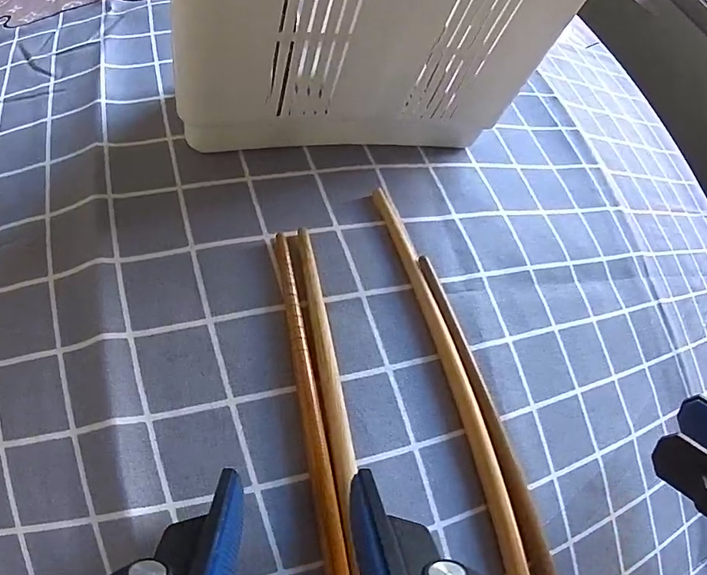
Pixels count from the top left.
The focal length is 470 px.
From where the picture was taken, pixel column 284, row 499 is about 128 mm away.
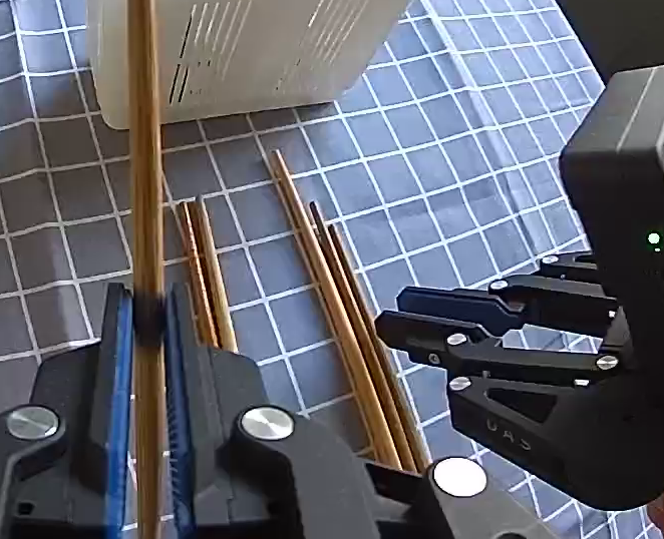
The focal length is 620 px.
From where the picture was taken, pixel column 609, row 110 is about 153 mm away.
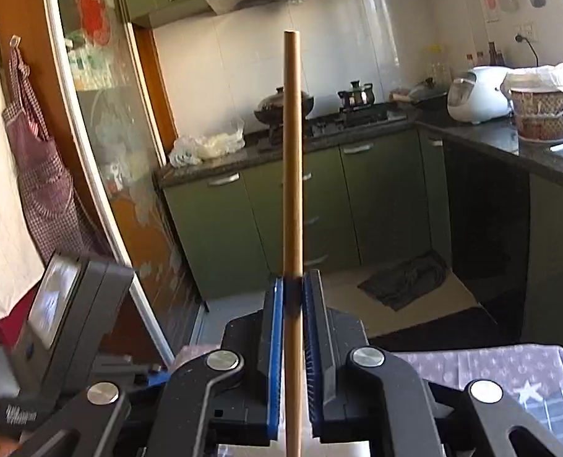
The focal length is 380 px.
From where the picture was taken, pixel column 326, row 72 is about 2108 mm away.
